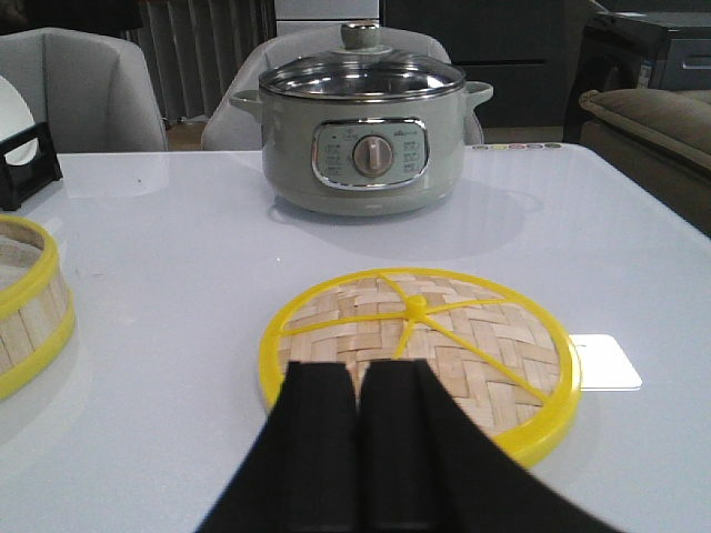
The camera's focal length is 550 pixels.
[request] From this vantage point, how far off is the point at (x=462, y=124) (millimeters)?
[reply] 616
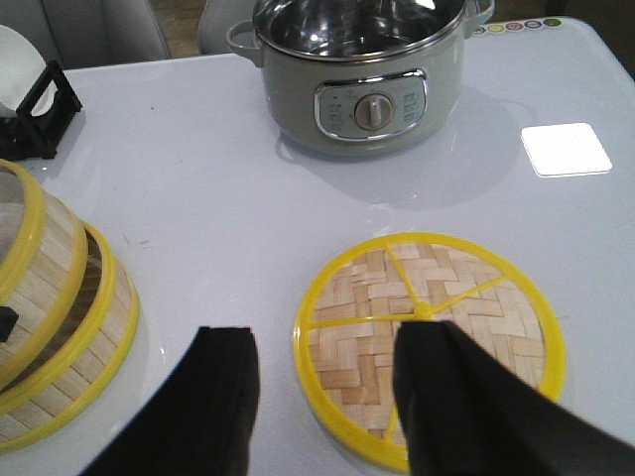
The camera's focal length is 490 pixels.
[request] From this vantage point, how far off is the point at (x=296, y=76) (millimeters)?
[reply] 509
